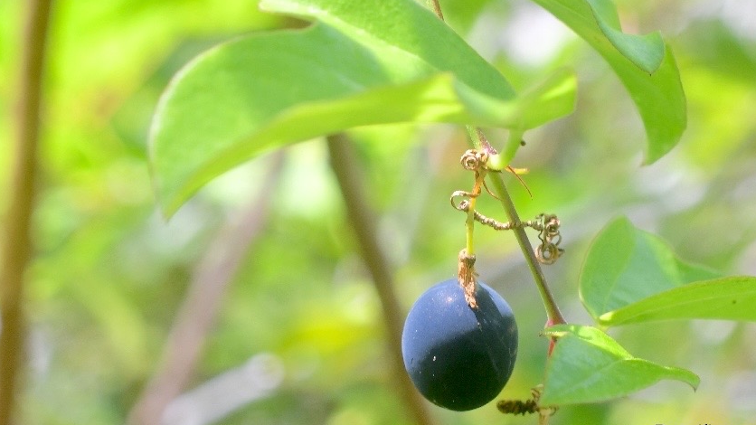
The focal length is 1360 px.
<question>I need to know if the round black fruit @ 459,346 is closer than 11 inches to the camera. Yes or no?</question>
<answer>yes</answer>
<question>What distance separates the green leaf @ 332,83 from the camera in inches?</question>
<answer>approx. 4.2 inches</answer>
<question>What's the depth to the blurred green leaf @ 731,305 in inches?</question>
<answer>approx. 5.0 inches</answer>
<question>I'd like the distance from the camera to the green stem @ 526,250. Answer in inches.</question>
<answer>approx. 4.8 inches</answer>
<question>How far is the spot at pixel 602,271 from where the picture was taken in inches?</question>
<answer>approx. 5.2 inches</answer>
